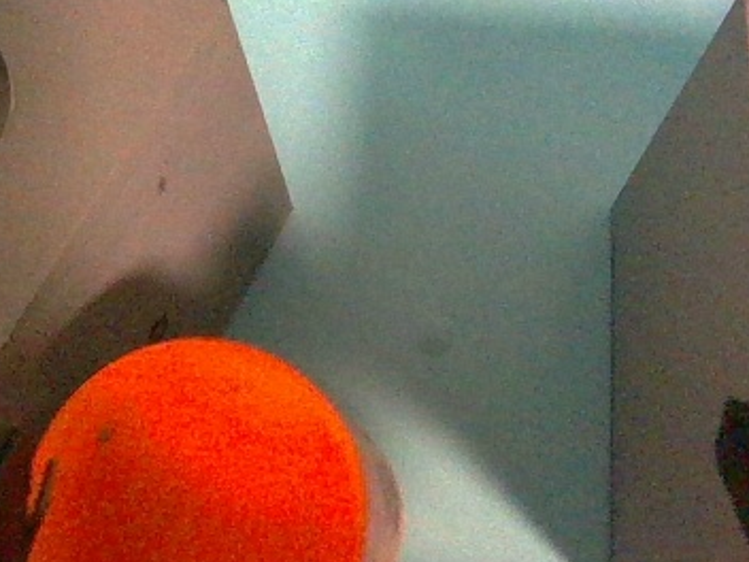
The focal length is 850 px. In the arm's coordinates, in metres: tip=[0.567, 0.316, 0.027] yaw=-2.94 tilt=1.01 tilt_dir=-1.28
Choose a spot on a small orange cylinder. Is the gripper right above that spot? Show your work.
Small orange cylinder: pixel (205, 516)
Spot straight below the gripper: (345, 459)
Gap right in the image ≈ -0.019 m
Gap up in the image ≈ -0.006 m
Image right, in the arm's axes = (cos(yaw), sin(yaw)) = (cos(-2.94), sin(-2.94)) = (-0.980, -0.200)
Image up, in the arm's axes = (-sin(yaw), cos(yaw)) = (0.200, -0.980)
Move = gap right × image right + gap up × image up = -0.019 × (-0.980, -0.200) + (-0.006) × (0.200, -0.980) = (0.017, 0.010) m
Target = tip + move = (0.567, 0.316) + (0.017, 0.010) = (0.584, 0.326) m
Distance to move = √(0.017² + 0.010²) = 0.01972 m
Lined up (within 0.02 m)? 0.01972 < 0.02, so yes
